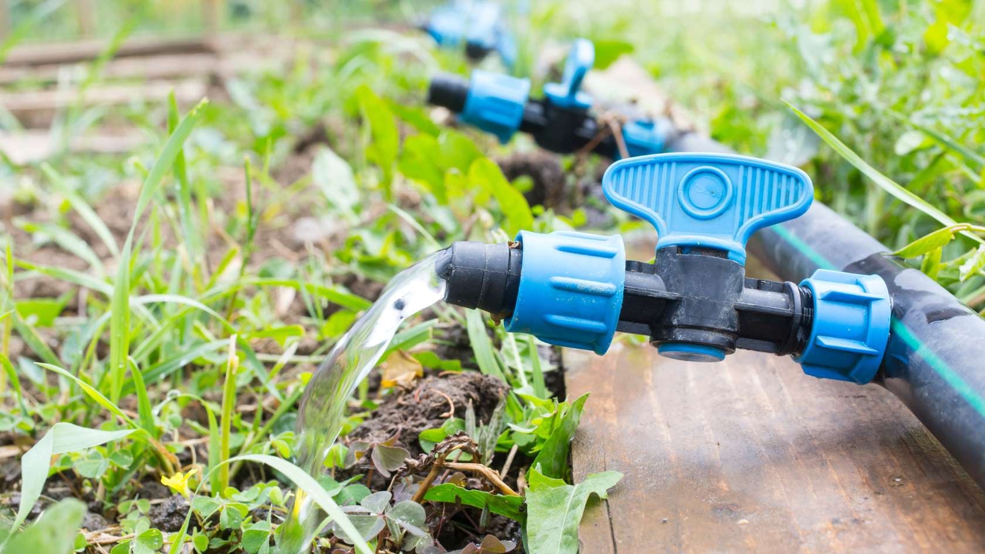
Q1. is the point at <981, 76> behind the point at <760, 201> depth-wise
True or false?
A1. true

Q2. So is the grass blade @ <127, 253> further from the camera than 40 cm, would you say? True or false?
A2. false

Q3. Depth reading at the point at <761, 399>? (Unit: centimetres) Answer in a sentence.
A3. The distance from the camera to the point at <761, 399> is 27.2 cm.

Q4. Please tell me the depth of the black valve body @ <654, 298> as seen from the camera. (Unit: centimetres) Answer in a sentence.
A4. From where the picture was taken, the black valve body @ <654, 298> is about 25.1 cm away.

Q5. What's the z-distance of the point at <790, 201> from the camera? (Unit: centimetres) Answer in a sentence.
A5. From the look of it, the point at <790, 201> is 25.5 cm from the camera.

